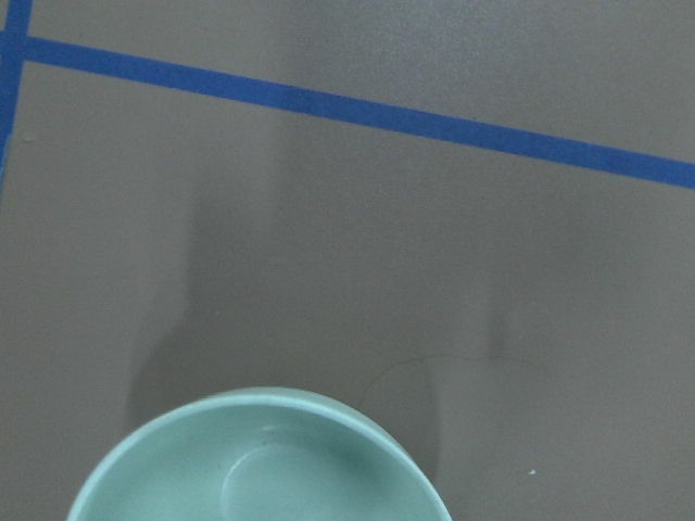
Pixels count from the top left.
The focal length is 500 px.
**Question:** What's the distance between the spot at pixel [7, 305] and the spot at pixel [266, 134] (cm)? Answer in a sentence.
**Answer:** The straight-line distance between the spot at pixel [7, 305] and the spot at pixel [266, 134] is 13.5 cm.

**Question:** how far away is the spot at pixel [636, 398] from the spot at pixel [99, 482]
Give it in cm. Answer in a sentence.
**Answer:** The segment joining the spot at pixel [99, 482] and the spot at pixel [636, 398] has a length of 21.0 cm.

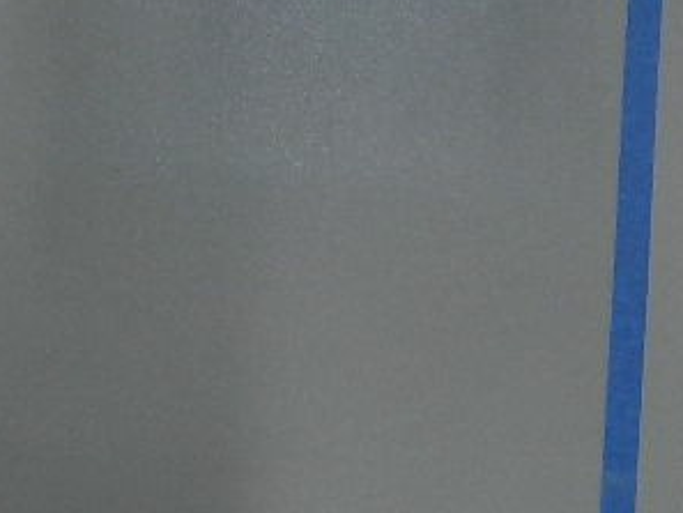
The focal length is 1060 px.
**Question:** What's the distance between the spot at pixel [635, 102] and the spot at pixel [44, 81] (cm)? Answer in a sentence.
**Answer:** The straight-line distance between the spot at pixel [635, 102] and the spot at pixel [44, 81] is 17.3 cm.

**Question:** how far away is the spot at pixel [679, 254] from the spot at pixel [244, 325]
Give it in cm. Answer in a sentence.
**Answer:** The segment joining the spot at pixel [244, 325] and the spot at pixel [679, 254] has a length of 12.7 cm.

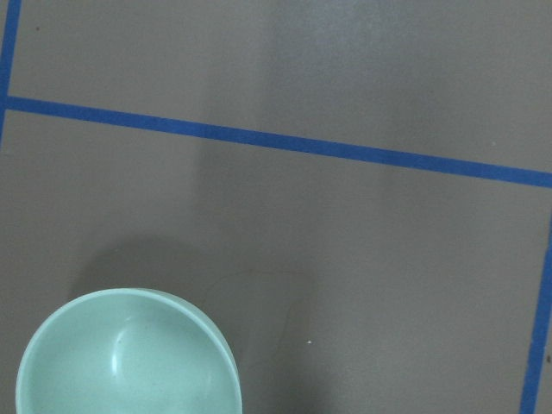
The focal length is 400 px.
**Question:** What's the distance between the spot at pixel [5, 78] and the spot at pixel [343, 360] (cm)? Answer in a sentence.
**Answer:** The straight-line distance between the spot at pixel [5, 78] and the spot at pixel [343, 360] is 31.9 cm.

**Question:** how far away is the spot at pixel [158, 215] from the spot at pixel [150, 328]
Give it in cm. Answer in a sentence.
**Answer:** The segment joining the spot at pixel [150, 328] and the spot at pixel [158, 215] has a length of 7.9 cm.

